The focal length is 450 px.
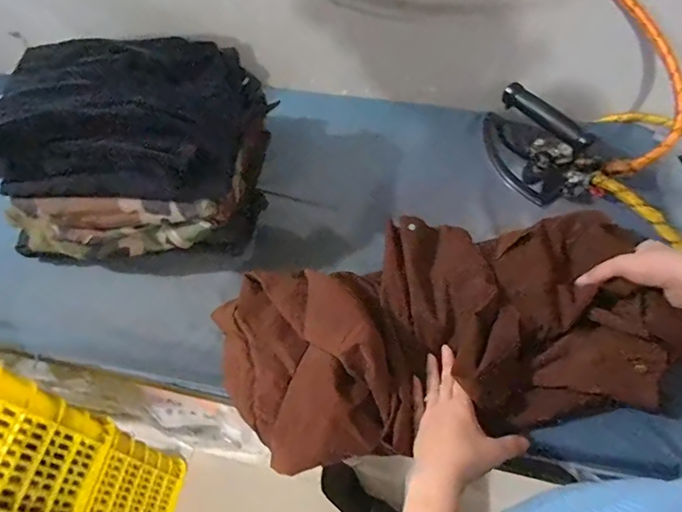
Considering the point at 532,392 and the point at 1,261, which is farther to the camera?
the point at 1,261

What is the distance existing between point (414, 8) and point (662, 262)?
520 millimetres

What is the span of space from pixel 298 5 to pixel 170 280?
0.509 metres

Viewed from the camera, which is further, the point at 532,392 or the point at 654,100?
the point at 654,100

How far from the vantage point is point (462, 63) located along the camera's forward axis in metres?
0.817

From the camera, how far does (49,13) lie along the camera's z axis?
0.874 meters

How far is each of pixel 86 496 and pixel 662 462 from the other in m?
0.934

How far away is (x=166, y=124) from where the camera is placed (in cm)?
57.2

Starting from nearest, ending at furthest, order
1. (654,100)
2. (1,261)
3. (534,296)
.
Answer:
(534,296)
(1,261)
(654,100)

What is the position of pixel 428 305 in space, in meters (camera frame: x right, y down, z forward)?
(0.112, 0.065, 0.598)

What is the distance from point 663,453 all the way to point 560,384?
124mm

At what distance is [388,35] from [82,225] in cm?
58.4

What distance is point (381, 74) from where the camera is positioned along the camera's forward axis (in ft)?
2.794

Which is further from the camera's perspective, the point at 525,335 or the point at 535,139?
the point at 535,139

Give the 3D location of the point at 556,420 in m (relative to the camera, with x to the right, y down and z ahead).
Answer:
(0.243, 0.186, 0.530)

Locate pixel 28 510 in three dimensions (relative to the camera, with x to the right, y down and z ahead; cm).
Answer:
(-50.4, 40.9, 70.3)

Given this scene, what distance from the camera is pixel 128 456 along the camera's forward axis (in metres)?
0.975

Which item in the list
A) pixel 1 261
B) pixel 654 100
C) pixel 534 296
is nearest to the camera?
pixel 534 296

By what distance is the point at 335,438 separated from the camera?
0.523m

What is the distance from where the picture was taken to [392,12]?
0.754 metres

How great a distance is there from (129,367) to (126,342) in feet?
0.122

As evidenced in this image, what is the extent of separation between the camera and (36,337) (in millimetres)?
660

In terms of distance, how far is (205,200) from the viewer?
600mm
